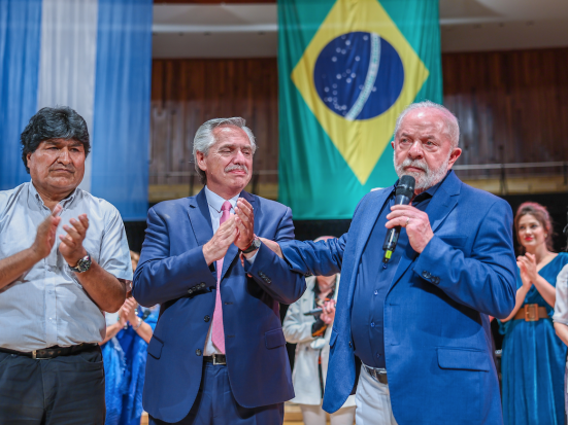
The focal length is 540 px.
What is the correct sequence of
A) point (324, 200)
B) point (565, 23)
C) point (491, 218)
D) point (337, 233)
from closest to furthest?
point (491, 218)
point (324, 200)
point (337, 233)
point (565, 23)

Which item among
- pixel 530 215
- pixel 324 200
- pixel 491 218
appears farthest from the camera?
pixel 324 200

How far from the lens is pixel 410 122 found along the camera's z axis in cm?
191

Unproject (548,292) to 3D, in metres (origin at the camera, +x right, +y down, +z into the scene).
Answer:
(1.96, 0.59, 3.98)

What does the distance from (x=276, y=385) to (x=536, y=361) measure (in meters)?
3.00

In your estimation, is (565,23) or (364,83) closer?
(364,83)

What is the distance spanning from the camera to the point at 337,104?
17.6 ft

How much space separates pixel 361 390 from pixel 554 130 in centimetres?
860

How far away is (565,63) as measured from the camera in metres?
9.13

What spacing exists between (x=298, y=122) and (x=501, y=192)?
12.9ft

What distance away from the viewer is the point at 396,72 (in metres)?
5.36

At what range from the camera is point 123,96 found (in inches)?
175

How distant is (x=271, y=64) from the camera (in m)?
9.55

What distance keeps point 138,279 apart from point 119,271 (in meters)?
0.10

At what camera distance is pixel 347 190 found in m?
5.21

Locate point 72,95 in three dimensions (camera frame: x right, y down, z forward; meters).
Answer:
(-1.67, -0.93, 4.34)

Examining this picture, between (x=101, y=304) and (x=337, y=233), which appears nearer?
(x=101, y=304)

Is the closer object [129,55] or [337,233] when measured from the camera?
[129,55]

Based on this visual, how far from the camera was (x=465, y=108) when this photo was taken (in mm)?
9316

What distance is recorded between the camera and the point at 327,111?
5394 millimetres

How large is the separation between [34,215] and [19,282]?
10.0 inches

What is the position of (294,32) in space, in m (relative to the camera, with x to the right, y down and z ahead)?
(0.11, -1.84, 5.55)

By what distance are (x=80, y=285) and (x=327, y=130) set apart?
3732 millimetres
